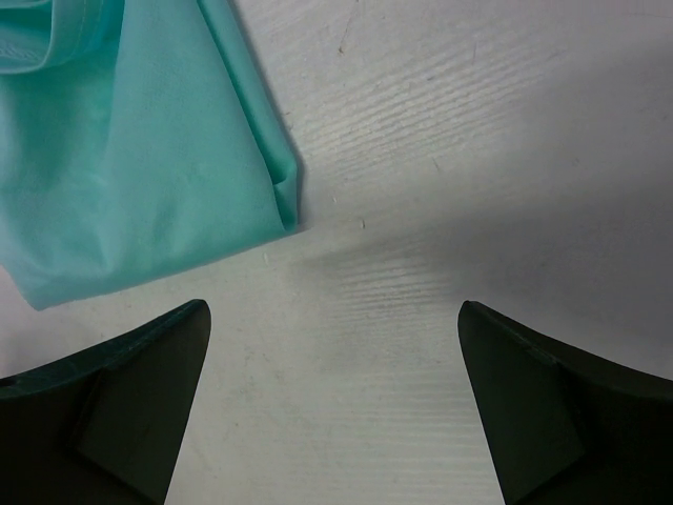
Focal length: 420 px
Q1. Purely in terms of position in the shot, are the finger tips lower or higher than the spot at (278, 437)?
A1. higher

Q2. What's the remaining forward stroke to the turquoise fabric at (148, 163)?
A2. about 2.6 in

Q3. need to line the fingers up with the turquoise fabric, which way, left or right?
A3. left

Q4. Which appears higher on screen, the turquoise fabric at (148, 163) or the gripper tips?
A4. the turquoise fabric at (148, 163)

